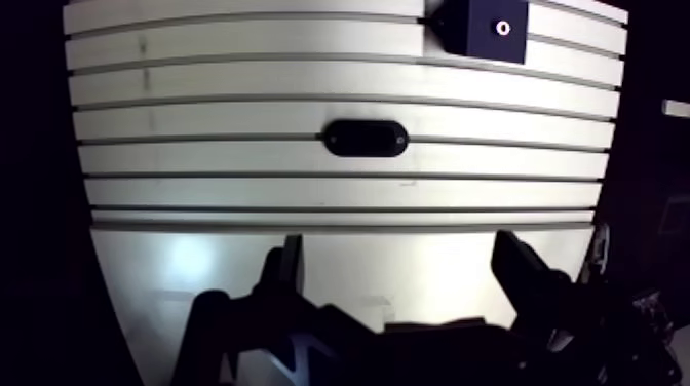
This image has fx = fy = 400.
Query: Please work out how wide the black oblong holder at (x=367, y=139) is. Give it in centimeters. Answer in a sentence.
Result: To grasp the black oblong holder at (x=367, y=139), the gripper must open about 4.5 cm.
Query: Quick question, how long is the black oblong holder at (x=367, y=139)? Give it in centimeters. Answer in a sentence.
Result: The span of the black oblong holder at (x=367, y=139) along its longest direction is 11.2 cm.
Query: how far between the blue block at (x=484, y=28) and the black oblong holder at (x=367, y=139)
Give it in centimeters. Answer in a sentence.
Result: The actual distance between the blue block at (x=484, y=28) and the black oblong holder at (x=367, y=139) is close to 19.2 cm.
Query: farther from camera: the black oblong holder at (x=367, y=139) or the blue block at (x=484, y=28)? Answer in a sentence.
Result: Of the black oblong holder at (x=367, y=139) and the blue block at (x=484, y=28), the camera is farther from the black oblong holder.
